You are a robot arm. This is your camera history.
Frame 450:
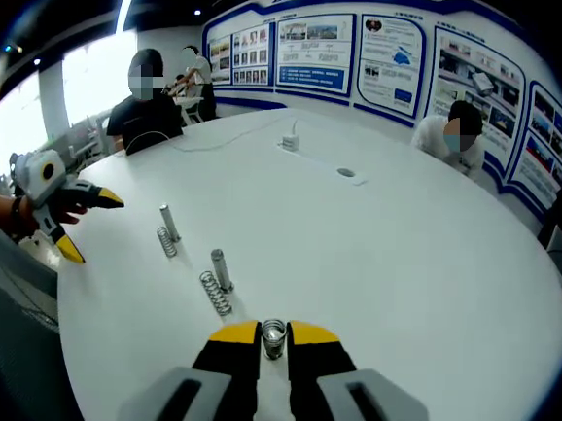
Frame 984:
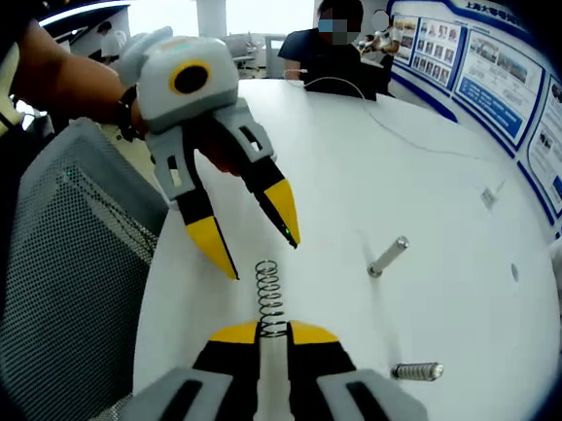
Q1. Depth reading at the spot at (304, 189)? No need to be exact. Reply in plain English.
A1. From the lens, the spot at (304, 189) is about 0.25 metres away.

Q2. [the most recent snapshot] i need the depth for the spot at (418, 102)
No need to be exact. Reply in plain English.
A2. Relative to the camera, the spot at (418, 102) sits at a depth of 2.40 metres.

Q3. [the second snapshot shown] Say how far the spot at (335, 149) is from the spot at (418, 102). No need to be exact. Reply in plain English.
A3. The spot at (418, 102) lies at a distance from the spot at (335, 149) of about 3.40 metres.

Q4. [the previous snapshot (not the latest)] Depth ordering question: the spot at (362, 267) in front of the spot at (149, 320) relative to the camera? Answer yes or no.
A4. no

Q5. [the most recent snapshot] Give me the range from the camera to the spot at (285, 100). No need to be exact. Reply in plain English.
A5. The camera sees the spot at (285, 100) at a depth of 0.45 metres.

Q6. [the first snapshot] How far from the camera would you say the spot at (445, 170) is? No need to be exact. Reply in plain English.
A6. The depth of the spot at (445, 170) is 0.59 metres.

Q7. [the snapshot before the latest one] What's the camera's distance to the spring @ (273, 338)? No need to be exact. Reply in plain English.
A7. The distance from the camera to the spring @ (273, 338) is 0.11 metres.

